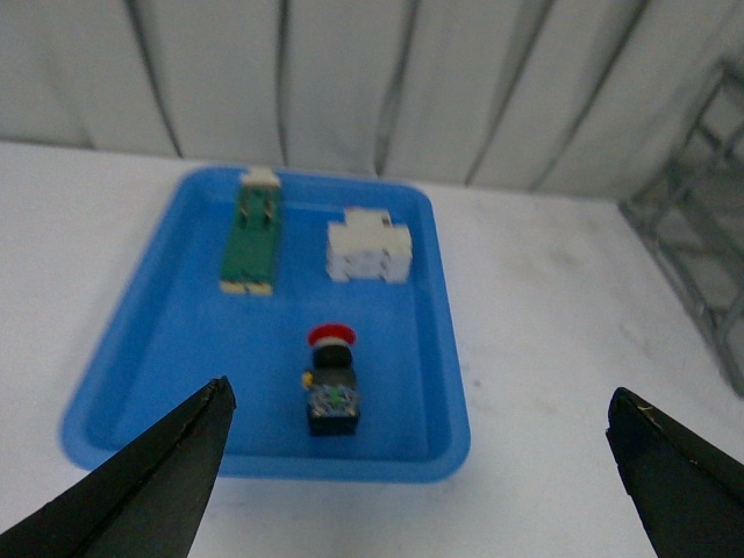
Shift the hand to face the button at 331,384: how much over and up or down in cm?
3.5 centimetres to the left, 13.9 centimetres down

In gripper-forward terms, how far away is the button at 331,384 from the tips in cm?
15.5 centimetres

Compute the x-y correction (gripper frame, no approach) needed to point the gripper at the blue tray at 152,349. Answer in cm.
17.6 centimetres to the left, 15.0 centimetres down

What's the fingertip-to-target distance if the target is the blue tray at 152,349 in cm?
30.9 centimetres

